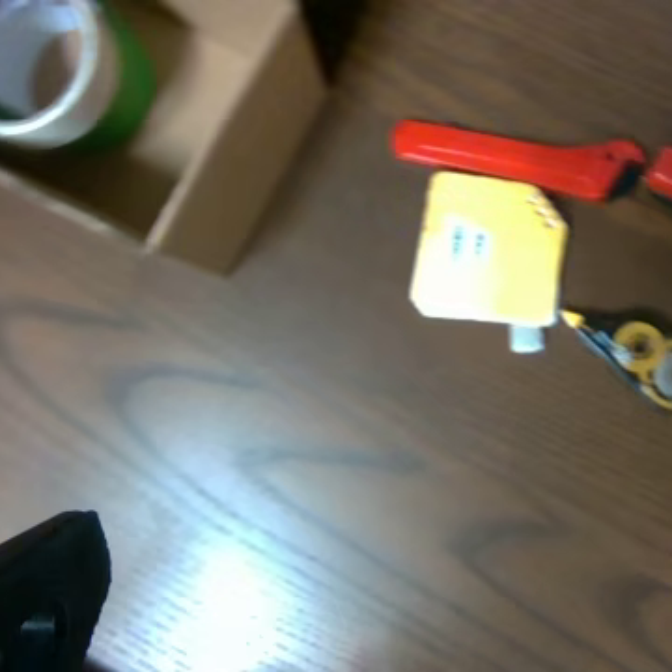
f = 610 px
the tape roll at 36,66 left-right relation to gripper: left
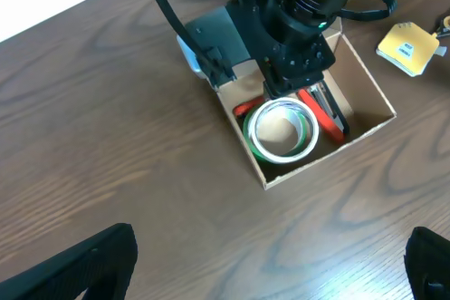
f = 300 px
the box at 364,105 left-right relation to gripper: right
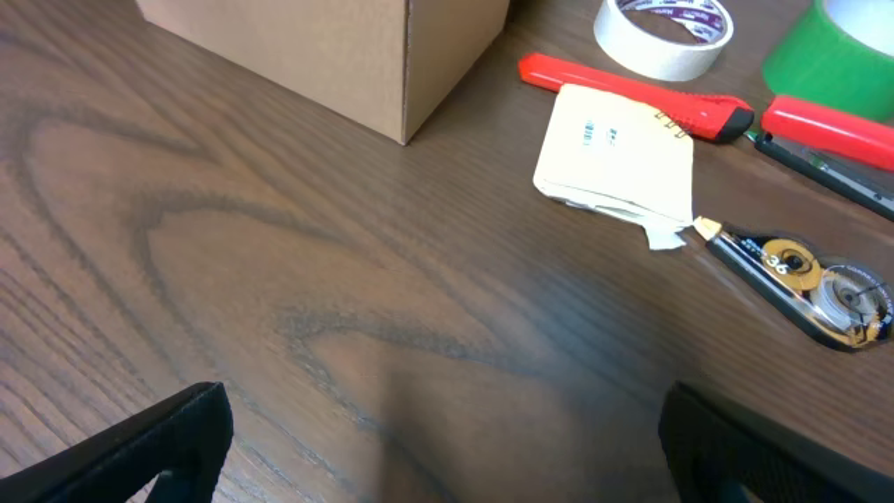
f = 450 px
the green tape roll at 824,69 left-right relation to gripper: right
